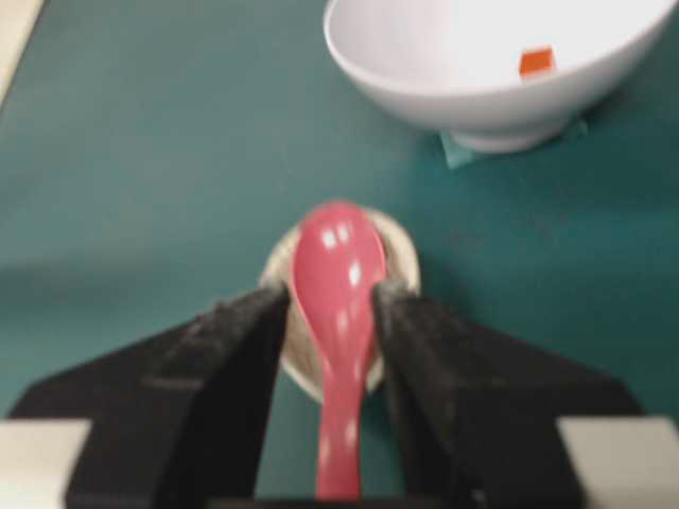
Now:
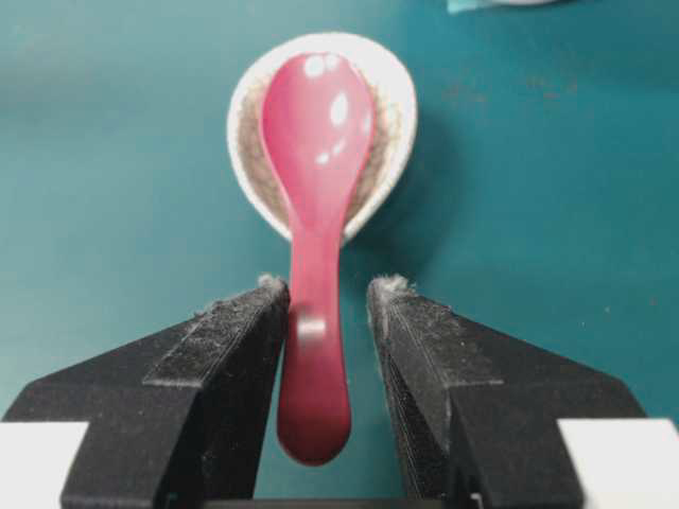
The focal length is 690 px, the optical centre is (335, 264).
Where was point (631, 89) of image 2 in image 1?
[618, 217]
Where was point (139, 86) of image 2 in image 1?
[191, 268]
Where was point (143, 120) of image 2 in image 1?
[196, 298]
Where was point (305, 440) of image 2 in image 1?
out of view
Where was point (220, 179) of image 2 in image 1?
hidden
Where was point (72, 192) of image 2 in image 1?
hidden
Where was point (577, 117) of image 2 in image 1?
[571, 250]
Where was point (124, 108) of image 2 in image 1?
[180, 290]
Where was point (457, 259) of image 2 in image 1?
hidden
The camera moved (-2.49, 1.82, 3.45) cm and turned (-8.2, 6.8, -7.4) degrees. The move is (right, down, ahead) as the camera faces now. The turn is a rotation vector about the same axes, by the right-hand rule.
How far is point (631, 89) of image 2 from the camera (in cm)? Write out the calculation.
In image 1: (618, 217)
Lens distortion: small
Corrected for the turn = (618, 217) rotated by (8.2, -6.8, 7.4) degrees = (540, 151)
Shift in x = 540 - 631 = -91 px
Pixels from centre = 540 - 335 = 205 px
Depth = (focal length × move right - pixels from centre × move ahead) / shift = (690 × (-2.49) - 205 × 3.45) / (-91) = (-1718.1 - 707.25) / (-91) = -2425.35 / (-91) = 26.7 cm
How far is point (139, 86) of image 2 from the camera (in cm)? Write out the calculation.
In image 1: (191, 268)
Lens distortion: small
Corrected for the turn = (191, 268) rotated by (8.2, -6.8, 7.4) degrees = (108, 142)
Shift in y = 142 - 86 = 56 px
Pixels from centre = 142 - 264 = -122 px
Depth = (focal length × move down - pixels from centre × move ahead) / shift = (690 × 1.82 - (-122) × 3.45) / 56 = (1255.8 - (-420.9)) / 56 = 1676.7 / 56 = 29.9 cm
